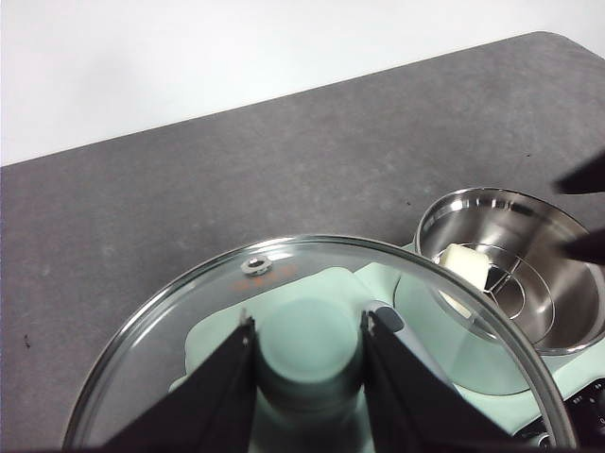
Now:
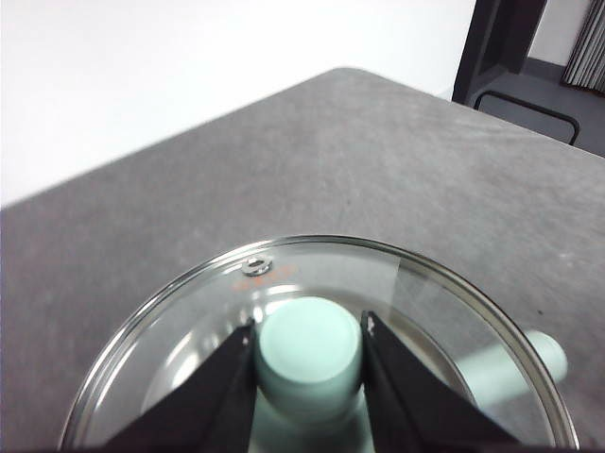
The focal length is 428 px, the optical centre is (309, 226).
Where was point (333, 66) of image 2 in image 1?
[536, 29]
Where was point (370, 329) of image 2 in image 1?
on the gripper
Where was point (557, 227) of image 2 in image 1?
out of view
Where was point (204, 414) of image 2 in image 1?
on the gripper
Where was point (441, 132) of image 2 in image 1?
out of view
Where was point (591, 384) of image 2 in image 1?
out of view
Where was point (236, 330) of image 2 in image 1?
on the gripper
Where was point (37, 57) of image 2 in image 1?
out of view
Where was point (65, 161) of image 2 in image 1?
[311, 75]
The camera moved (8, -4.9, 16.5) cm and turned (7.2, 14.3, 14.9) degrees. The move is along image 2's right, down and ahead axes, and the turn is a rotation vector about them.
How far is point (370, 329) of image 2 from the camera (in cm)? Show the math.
Match in image 1: it moves with the camera, so can't triangulate
Depth ≈ 10.7 cm
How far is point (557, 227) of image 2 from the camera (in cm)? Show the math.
Match in image 1: out of view, so can't triangulate
Depth ≈ 53.2 cm
